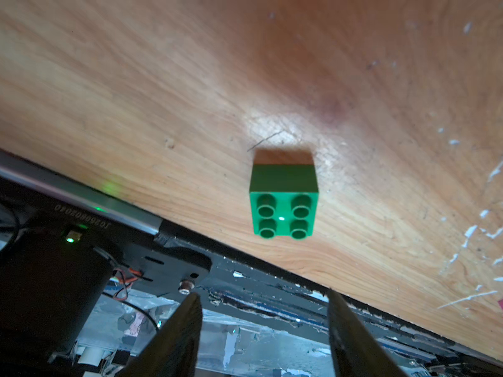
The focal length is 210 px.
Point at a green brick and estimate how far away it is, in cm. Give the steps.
Pixel: (283, 204)
Edges: (283, 235), (284, 164)
Size in the image = sqrt((284 - 283)^2 + (235 - 164)^2) = 71 px
Physical size ≈ 3.4 cm
Distance = focal length * physical size / size in the image = 210 * 3.4 / 71 = 10.1 cm
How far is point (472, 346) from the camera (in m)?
0.274
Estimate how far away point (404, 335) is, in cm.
27.2
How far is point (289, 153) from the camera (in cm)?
10.3
